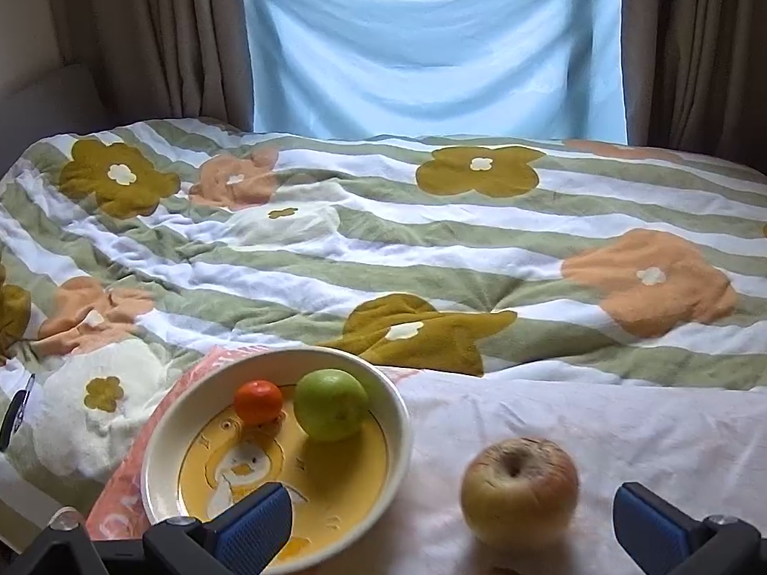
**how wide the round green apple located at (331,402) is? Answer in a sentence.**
The estimated width of the round green apple located at (331,402) is 5.4 cm.

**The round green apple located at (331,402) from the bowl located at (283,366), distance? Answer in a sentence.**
Going straight from the round green apple located at (331,402) to the bowl located at (283,366) covers 8.7 cm.

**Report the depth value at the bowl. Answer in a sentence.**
In camera coordinates, the bowl has a depth of 43.4 cm.

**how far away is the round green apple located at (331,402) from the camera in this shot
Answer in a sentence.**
In camera coordinates, the round green apple located at (331,402) has a depth of 37.2 cm.

